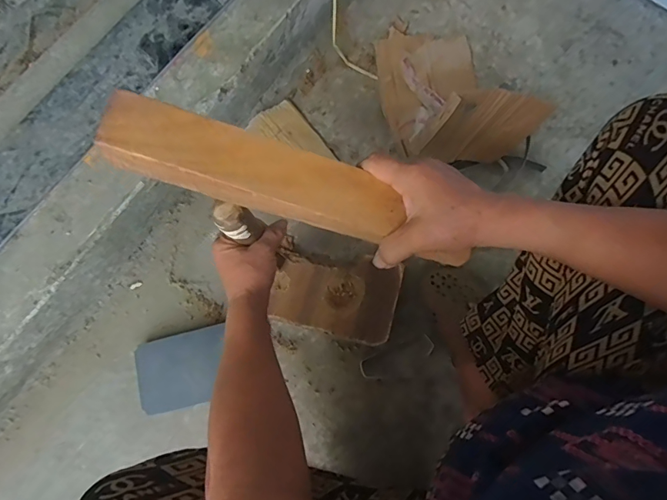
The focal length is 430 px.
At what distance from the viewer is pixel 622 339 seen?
0.357 m

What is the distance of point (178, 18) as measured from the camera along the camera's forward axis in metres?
0.600

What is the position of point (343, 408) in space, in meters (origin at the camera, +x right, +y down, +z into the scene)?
(0.014, 0.223, 0.612)

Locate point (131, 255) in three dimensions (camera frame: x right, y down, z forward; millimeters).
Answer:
(-306, 8, 649)

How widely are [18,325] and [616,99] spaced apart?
3.108 feet

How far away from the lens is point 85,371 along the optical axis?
2.011ft

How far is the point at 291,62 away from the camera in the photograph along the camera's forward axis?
0.721 meters

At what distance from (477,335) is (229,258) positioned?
1.038ft

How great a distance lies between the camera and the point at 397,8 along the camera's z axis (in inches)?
30.09

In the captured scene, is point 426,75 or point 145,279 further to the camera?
point 426,75

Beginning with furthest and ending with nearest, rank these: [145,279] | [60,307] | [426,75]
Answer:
[426,75] > [145,279] > [60,307]

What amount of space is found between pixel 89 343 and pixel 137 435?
150mm

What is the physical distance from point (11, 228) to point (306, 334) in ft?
1.327

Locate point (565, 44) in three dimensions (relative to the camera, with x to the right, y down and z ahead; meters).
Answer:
(0.399, -0.355, 0.758)

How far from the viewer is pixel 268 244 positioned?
1.526 feet

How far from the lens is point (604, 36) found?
2.482ft

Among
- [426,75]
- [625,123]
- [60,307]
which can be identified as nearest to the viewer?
[625,123]

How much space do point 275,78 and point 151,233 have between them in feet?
1.034

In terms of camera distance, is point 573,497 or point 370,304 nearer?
point 573,497

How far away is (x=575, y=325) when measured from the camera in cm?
38.2

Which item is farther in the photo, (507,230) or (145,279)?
(145,279)

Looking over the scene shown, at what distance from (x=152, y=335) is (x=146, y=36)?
42.0cm

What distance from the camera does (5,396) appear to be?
59.1 centimetres
